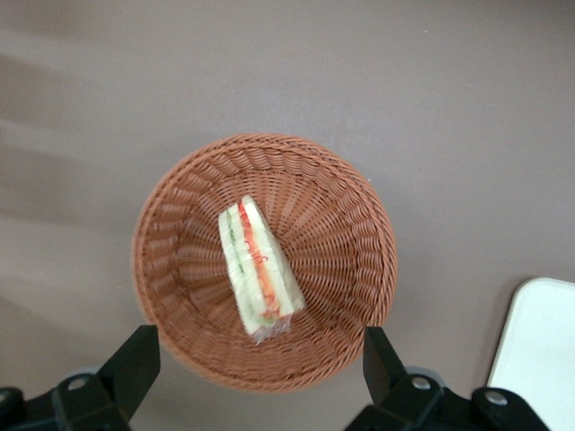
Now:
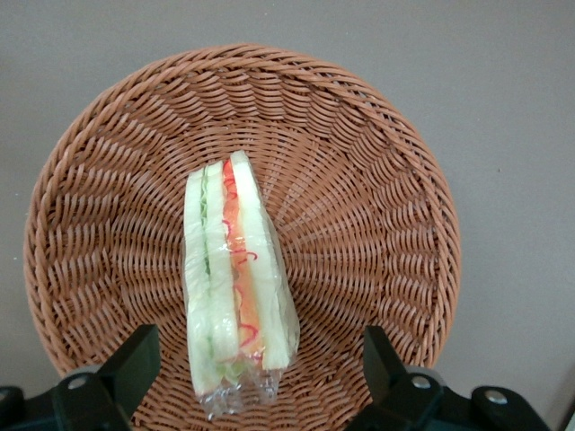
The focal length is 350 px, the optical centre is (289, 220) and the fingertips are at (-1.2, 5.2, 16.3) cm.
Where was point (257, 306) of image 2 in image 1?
[271, 285]
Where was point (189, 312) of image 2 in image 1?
[235, 294]
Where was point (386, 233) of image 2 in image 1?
[351, 226]
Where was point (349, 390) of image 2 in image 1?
[345, 330]
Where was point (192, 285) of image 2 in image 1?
[235, 280]
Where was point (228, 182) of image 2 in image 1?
[243, 216]
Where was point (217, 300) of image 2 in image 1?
[250, 285]
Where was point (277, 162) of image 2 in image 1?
[271, 196]
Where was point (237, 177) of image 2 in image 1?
[248, 212]
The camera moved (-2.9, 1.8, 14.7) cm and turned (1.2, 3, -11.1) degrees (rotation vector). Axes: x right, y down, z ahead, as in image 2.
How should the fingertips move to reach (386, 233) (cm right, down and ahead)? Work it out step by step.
Same point in image 1: (351, 226)
Lens distortion: small
Without the rotation = (351, 226) rotated by (-1.2, -3, 11.1) degrees = (329, 243)
Shift in x = 329 - 386 = -57 px
Pixels from centre = 329 - 289 = 40 px
Depth = (focal length · move right - pixels from centre · move ahead) / shift = (350 · (-2.9) - 40 · 14.7) / (-57) = (-1015 - 588) / (-57) = -1603 / (-57) = 28.1 cm
Right of the camera = (x - centre x) · depth / focal length = (386 - 289) · 28.1 / 350 = 7.8 cm
Down from the camera = (y - centre y) · depth / focal length = (233 - 220) · 28.1 / 350 = 1.0 cm
From the fingertips = (right, down, depth) - fingertips = (7.8, 1.0, 28.1) - (-1.2, 5.2, 16.3) = (9.0, -4.2, 11.8) cm
Between the fingers? no
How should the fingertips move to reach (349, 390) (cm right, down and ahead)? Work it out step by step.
Same point in image 1: (345, 330)
Lens distortion: small
Without the rotation = (345, 330) rotated by (-1.2, -3, 11.1) degrees = (304, 344)
Shift in y = 344 - 390 = -46 px
Pixels from centre = 344 - 220 = 124 px
Depth = (focal length · move down - pixels from centre · move ahead) / shift = (350 · 1.8 - 124 · 14.7) / (-46) = (630 - 1822.8) / (-46) = -1192.8 / (-46) = 25.9 cm
Right of the camera = (x - centre x) · depth / focal length = (349 - 289) · 25.9 / 350 = 4.4 cm
Down from the camera = (y - centre y) · depth / focal length = (390 - 220) · 25.9 / 350 = 12.6 cm
From the fingertips = (right, down, depth) - fingertips = (4.4, 12.6, 25.9) - (-1.2, 5.2, 16.3) = (5.6, 7.4, 9.6) cm
Between the fingers? no
